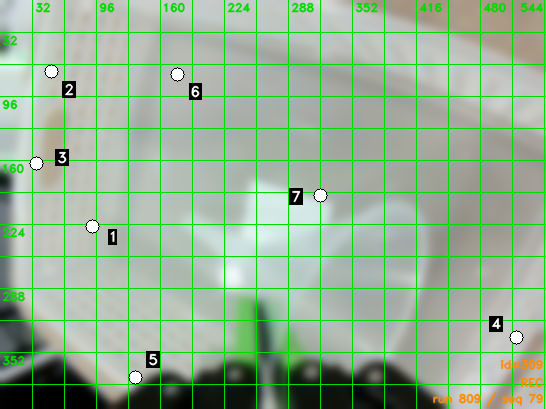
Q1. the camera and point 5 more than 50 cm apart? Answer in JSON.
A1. {"result": false}

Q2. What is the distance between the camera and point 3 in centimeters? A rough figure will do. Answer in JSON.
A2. {"result_cm": 22}

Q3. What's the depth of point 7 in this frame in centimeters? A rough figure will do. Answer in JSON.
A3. {"result_cm": 21}

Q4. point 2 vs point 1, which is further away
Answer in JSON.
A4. {"result": "point 1"}

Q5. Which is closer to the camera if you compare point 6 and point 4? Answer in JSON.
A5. {"result": "point 4"}

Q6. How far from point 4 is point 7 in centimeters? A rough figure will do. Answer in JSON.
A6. {"result_cm": 12}

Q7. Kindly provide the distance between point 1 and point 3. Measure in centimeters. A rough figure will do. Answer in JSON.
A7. {"result_cm": 8}

